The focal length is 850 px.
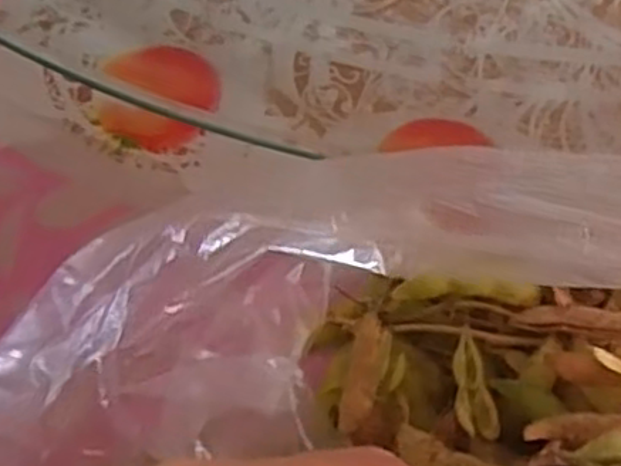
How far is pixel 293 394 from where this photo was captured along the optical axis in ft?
0.744

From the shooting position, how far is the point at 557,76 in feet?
0.981

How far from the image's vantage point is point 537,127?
289mm

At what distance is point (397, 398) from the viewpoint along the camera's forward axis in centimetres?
23.0

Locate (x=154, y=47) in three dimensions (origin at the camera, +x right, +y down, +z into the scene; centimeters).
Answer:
(-5.8, -7.0, 32.5)

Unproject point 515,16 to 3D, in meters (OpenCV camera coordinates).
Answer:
(0.079, -0.083, 0.314)

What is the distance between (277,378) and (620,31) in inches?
7.33

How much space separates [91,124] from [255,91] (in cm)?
6.0

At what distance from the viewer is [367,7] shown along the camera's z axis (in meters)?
0.325

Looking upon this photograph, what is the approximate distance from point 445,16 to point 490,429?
16.7 cm

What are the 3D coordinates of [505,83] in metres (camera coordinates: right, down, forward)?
(0.071, -0.054, 0.299)

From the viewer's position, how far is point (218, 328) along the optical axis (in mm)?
248

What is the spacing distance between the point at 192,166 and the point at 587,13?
15.9cm

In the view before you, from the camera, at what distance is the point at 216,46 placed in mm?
322

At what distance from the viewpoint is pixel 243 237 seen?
0.177m

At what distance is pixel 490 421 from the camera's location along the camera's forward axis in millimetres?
218
